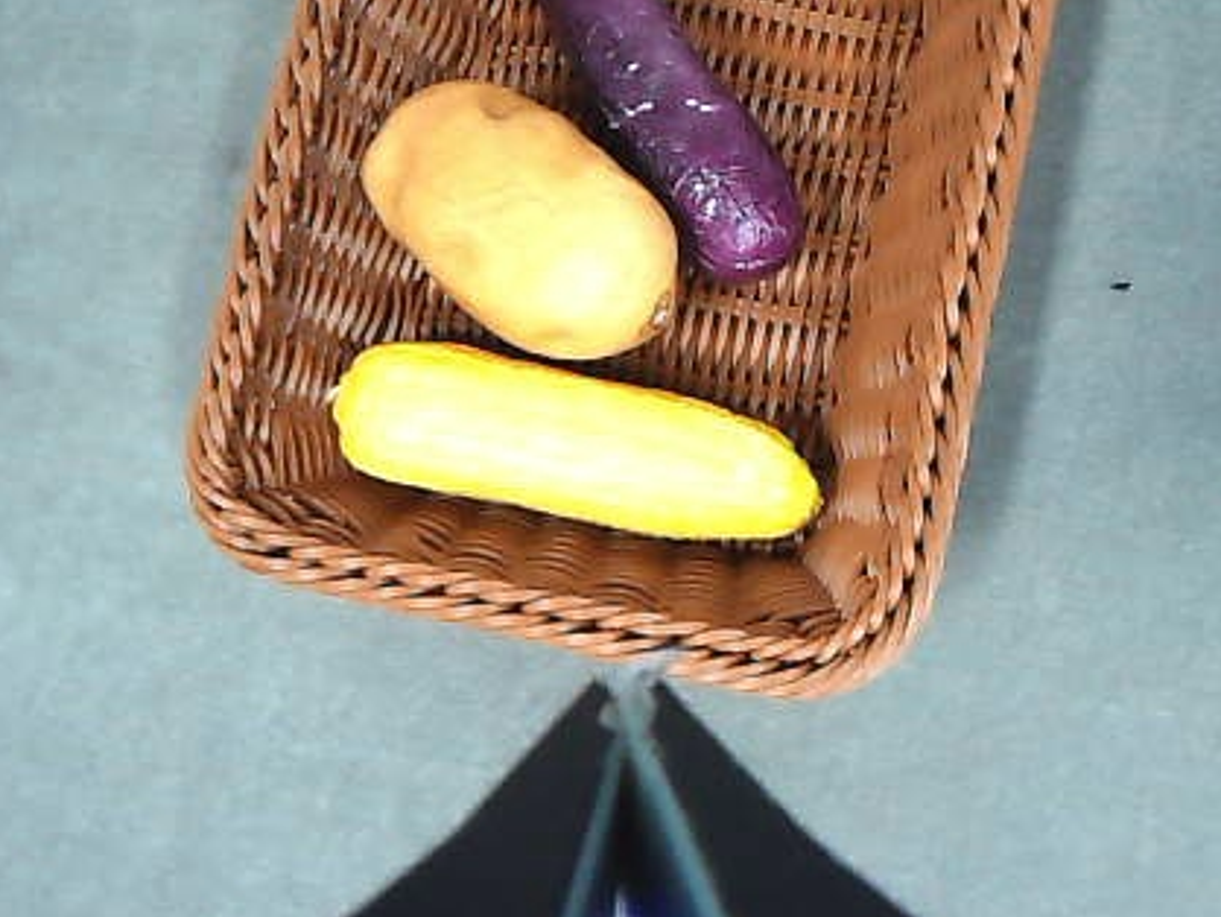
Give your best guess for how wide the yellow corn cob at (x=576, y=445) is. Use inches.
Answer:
approx. 1.5 in
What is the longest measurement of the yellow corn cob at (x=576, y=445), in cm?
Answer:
approx. 13.2 cm
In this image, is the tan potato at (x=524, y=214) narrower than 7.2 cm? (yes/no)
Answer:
yes
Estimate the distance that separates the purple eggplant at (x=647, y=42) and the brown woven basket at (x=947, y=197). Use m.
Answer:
approx. 0.089 m
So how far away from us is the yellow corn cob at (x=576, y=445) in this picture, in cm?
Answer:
approx. 33.9 cm
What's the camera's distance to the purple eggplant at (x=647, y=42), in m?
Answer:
approx. 0.348 m
